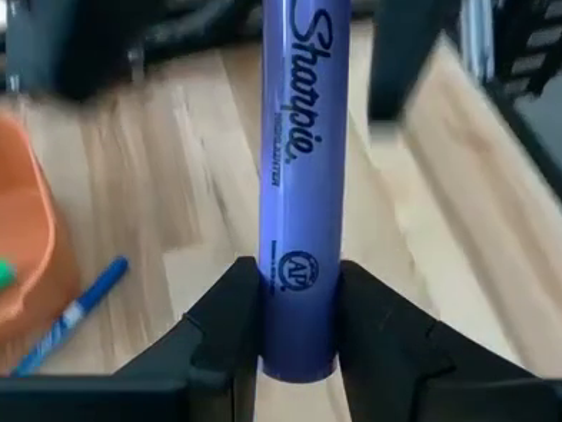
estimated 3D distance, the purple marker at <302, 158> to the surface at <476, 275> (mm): 303
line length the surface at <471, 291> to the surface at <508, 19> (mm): 351
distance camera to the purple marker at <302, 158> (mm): 89
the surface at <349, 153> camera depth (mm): 402
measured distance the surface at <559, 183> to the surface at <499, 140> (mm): 59
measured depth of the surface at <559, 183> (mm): 393
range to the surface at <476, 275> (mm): 351
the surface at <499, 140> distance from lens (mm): 414
